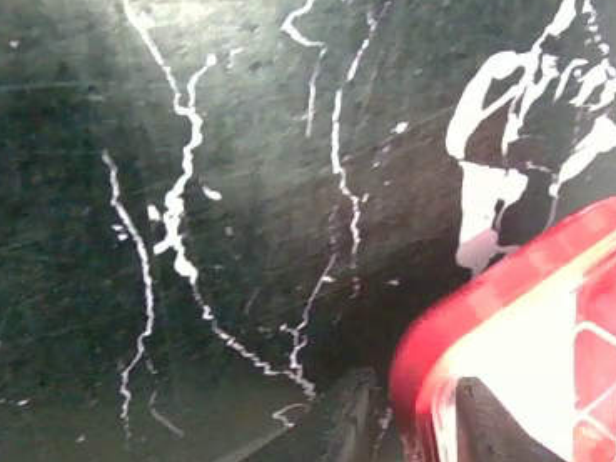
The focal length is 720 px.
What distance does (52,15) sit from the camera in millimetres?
85

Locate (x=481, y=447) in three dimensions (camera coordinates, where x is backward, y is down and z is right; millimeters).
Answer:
(-96, 30, 24)

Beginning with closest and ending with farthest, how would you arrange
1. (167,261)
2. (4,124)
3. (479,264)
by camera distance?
(4,124), (167,261), (479,264)

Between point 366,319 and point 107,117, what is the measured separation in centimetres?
6.7

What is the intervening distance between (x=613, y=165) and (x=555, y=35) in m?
0.046

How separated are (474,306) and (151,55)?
0.224 feet

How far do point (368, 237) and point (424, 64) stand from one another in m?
0.032

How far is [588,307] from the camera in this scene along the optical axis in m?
0.147

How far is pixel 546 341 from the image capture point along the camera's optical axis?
149mm

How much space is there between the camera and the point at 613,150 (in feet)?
0.510

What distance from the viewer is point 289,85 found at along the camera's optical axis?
10.4 cm

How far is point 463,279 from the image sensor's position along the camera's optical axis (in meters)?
0.151

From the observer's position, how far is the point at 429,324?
0.128m

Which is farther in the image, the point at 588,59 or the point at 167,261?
the point at 588,59

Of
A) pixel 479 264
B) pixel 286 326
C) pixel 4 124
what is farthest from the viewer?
pixel 479 264

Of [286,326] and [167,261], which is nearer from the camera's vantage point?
[167,261]

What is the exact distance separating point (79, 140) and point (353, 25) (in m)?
0.040

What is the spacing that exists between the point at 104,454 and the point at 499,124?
0.090 meters

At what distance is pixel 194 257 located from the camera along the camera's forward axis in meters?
0.112

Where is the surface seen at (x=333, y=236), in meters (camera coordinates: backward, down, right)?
(-0.124, 0.001, 0.005)

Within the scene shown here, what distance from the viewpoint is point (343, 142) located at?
0.377 ft

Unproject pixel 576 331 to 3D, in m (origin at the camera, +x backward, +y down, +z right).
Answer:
(-0.150, 0.022, 0.059)

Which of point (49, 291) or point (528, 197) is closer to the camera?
point (49, 291)
